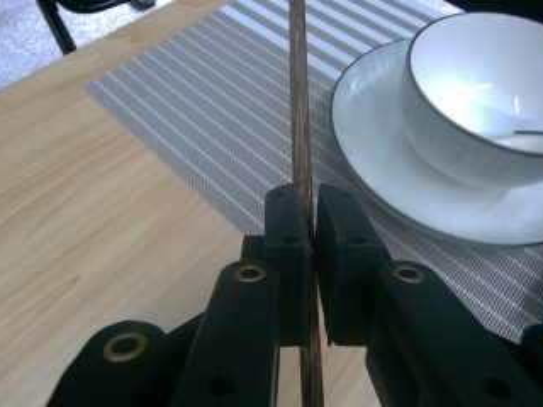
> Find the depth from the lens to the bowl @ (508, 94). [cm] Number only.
23.1
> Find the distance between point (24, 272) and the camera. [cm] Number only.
21.7
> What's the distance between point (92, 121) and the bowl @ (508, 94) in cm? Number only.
29.1
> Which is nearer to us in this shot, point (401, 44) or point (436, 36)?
point (436, 36)
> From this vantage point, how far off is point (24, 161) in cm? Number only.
26.0
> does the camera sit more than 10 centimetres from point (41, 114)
Yes.
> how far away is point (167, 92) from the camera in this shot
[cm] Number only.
29.4
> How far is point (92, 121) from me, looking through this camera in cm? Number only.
27.9
